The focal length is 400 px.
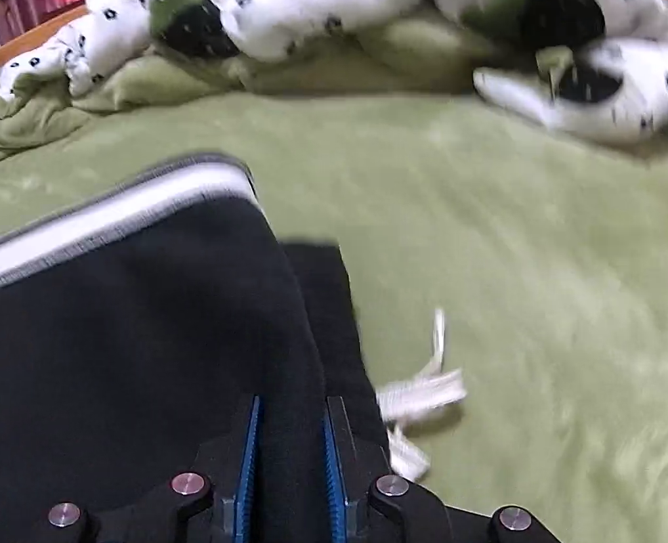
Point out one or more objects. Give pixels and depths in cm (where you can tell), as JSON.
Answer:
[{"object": "pants", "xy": [86, 383]}, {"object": "white drawstring", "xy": [421, 390], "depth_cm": 18.1}]

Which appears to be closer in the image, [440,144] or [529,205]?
[529,205]

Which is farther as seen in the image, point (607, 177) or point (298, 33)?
point (298, 33)

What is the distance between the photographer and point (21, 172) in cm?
54.5

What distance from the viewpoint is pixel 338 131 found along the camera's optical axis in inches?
18.24

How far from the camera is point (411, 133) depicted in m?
0.45

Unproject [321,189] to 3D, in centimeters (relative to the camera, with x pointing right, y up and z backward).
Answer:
(-1.0, 7.5, -36.3)

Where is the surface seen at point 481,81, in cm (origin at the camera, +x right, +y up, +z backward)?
(21.9, 27.6, -51.4)

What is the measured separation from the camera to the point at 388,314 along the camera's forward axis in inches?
9.61

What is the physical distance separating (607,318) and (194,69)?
0.69 m

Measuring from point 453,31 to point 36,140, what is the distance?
780 mm

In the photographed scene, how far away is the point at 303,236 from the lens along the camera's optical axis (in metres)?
0.31

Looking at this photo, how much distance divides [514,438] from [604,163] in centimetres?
38.9

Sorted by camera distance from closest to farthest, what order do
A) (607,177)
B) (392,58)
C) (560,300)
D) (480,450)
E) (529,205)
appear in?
1. (480,450)
2. (560,300)
3. (529,205)
4. (607,177)
5. (392,58)

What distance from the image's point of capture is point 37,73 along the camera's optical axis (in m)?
0.56

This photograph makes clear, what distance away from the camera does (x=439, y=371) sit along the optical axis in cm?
20.7

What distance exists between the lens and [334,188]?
1.192 ft

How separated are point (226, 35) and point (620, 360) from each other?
67.4cm
